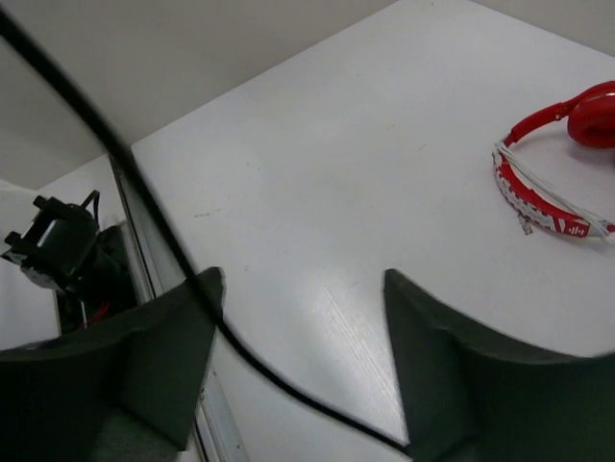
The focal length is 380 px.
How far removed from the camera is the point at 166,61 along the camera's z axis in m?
0.641

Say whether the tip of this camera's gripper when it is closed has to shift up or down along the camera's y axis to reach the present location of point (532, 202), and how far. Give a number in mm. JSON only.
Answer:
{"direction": "up", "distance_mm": 47}

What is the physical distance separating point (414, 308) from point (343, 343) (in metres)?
0.316

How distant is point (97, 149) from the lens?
0.678 meters

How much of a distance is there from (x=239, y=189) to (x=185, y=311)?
474 millimetres

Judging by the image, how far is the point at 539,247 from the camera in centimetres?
40.8

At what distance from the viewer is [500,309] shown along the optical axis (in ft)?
1.249

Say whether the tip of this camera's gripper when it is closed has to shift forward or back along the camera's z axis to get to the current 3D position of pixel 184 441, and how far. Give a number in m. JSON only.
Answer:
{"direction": "back", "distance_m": 0.043}

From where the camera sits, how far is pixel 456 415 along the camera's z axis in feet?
0.228

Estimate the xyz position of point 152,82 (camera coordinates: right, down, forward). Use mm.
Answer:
(-285, -254, 651)

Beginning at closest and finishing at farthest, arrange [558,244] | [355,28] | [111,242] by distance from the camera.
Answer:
1. [558,244]
2. [111,242]
3. [355,28]

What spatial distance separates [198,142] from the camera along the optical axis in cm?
65.4

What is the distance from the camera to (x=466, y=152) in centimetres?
50.6

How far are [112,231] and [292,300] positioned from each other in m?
0.317

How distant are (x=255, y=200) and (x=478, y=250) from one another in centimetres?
30.4

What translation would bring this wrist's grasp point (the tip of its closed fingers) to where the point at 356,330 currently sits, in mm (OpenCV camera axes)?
(49, 90, 254)

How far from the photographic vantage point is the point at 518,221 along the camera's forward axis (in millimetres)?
431

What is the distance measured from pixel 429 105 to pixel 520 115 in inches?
5.04

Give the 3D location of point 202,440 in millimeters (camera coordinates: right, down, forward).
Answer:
(-114, 213, 376)

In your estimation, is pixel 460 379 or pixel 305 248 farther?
pixel 305 248

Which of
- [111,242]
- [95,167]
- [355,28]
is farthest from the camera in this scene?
[355,28]

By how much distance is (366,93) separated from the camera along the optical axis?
0.625 m

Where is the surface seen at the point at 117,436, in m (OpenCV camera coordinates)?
(-0.039, 0.041, 0.073)

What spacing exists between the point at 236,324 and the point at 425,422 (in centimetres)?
37.6

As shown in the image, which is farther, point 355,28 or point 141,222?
point 355,28

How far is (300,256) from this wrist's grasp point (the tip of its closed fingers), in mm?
325

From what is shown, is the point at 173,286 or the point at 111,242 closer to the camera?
the point at 173,286
